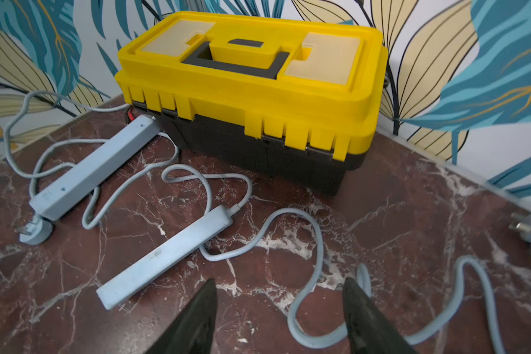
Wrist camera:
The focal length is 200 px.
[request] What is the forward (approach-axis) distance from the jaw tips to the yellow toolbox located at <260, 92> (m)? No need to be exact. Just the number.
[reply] 0.16
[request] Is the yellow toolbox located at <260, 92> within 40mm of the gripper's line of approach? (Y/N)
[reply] N
